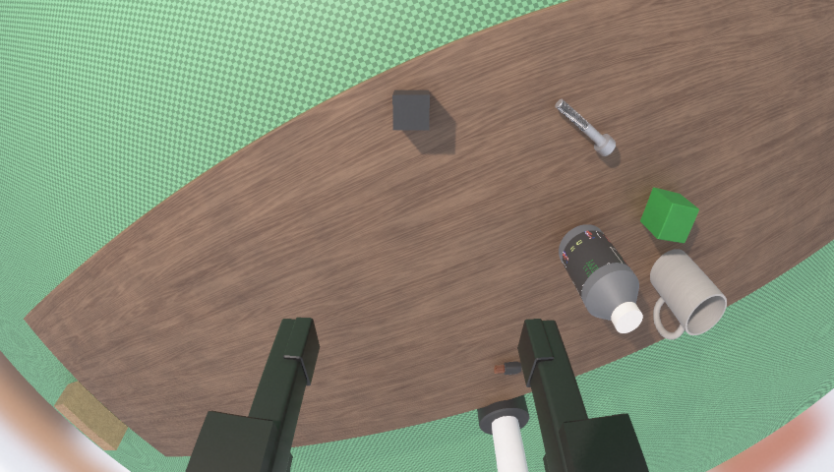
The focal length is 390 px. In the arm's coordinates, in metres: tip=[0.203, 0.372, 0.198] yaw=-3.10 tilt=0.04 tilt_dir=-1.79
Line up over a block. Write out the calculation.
Block: pixel (411, 109)
Where the gripper would land: (417, 141)
Error right in the picture ≈ -0.005 m
Error up in the picture ≈ 0.040 m
Picture right, in the arm's axes = (cos(yaw), sin(yaw)) = (cos(-3.10), sin(-3.10)) = (-0.999, -0.042)
Picture up, in the arm's axes = (-sin(yaw), cos(yaw)) = (0.042, -0.999)
Move = error right × picture right + error up × picture up = -0.005 × (-0.999, -0.042) + 0.040 × (0.042, -0.999) = (0.007, -0.040) m
Goal = tip + move = (0.203, 0.372) + (0.007, -0.040) = (0.210, 0.332) m
Length of the move = √(0.007² + (-0.040)²) = 0.041 m
Lined up to begin with (within 0.02 m)? 0.041 ≥ 0.02, so no
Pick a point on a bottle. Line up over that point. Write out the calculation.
Bottle: pixel (601, 276)
Where the gripper would land: (417, 141)
Error right in the picture ≈ 0.185 m
Error up in the picture ≈ -0.104 m
Picture right, in the arm's axes = (cos(yaw), sin(yaw)) = (cos(-3.10), sin(-3.10)) = (-0.999, -0.042)
Picture up, in the arm's axes = (-sin(yaw), cos(yaw)) = (0.042, -0.999)
Move = error right × picture right + error up × picture up = 0.185 × (-0.999, -0.042) + (-0.104) × (0.042, -0.999) = (-0.189, 0.096) m
Goal = tip + move = (0.203, 0.372) + (-0.189, 0.096) = (0.014, 0.468) m
Length of the move = √((-0.189)² + 0.096²) = 0.212 m
Lined up to begin with (within 0.02 m)? 0.212 ≥ 0.02, so no
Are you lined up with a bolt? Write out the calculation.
Bolt: pixel (599, 139)
Where the gripper would land: (417, 141)
Error right in the picture ≈ 0.191 m
Error up in the picture ≈ 0.015 m
Picture right, in the arm's axes = (cos(yaw), sin(yaw)) = (cos(-3.10), sin(-3.10)) = (-0.999, -0.042)
Picture up, in the arm's axes = (-sin(yaw), cos(yaw)) = (0.042, -0.999)
Move = error right × picture right + error up × picture up = 0.191 × (-0.999, -0.042) + 0.015 × (0.042, -0.999) = (-0.190, -0.023) m
Goal = tip + move = (0.203, 0.372) + (-0.190, -0.023) = (0.013, 0.349) m
Length of the move = √((-0.190)² + (-0.023)²) = 0.191 m
Lined up (within 0.02 m)? 0.191 ≥ 0.02, so no
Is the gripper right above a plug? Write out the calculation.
Plug: pixel (508, 368)
Where the gripper would land: (417, 141)
Error right in the picture ≈ 0.136 m
Error up in the picture ≈ -0.331 m
Picture right, in the arm's axes = (cos(yaw), sin(yaw)) = (cos(-3.10), sin(-3.10)) = (-0.999, -0.042)
Picture up, in the arm's axes = (-sin(yaw), cos(yaw)) = (0.042, -0.999)
Move = error right × picture right + error up × picture up = 0.136 × (-0.999, -0.042) + (-0.331) × (0.042, -0.999) = (-0.150, 0.325) m
Goal = tip + move = (0.203, 0.372) + (-0.150, 0.325) = (0.053, 0.697) m
Length of the move = √((-0.150)² + 0.325²) = 0.358 m
Lined up (within 0.02 m)? 0.358 ≥ 0.02, so no
